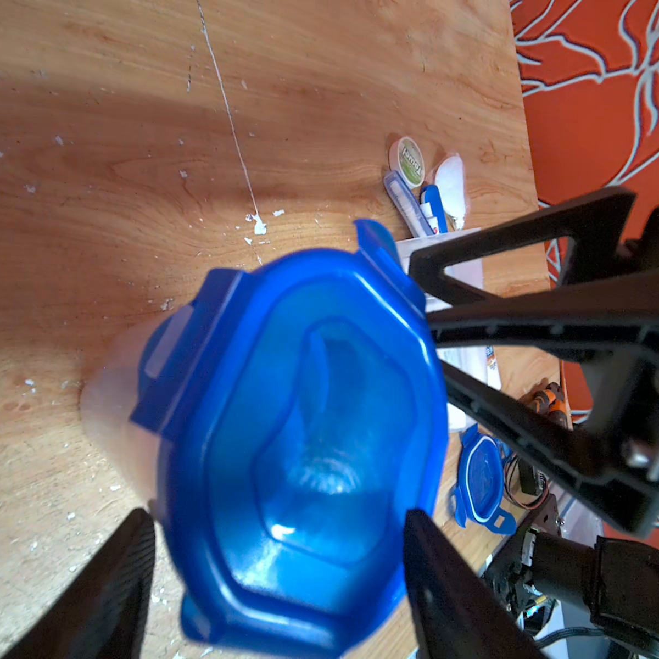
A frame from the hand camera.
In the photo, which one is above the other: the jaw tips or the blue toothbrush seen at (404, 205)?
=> the blue toothbrush seen at (404, 205)
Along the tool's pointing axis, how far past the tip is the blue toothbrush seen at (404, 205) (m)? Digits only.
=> 0.282
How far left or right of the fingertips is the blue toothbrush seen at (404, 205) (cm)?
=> right: 11.0
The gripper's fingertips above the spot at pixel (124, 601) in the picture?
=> yes
